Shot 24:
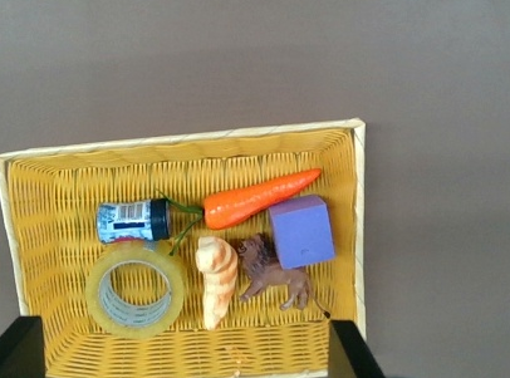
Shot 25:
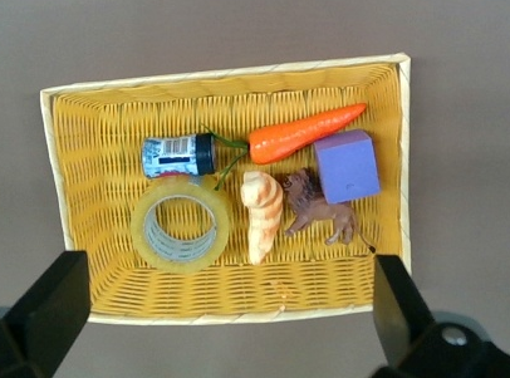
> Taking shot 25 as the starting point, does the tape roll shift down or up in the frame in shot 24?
down
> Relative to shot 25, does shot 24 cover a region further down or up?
up
